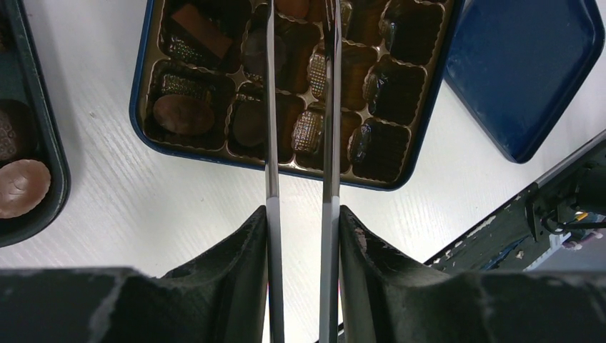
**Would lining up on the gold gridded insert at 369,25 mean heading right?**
yes

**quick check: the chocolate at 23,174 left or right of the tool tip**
left

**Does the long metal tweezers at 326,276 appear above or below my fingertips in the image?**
below

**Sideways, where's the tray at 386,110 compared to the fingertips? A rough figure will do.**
right 60 mm

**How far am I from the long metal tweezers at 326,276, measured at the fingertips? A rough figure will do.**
36 mm

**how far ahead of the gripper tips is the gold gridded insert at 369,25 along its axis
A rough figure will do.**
126 mm

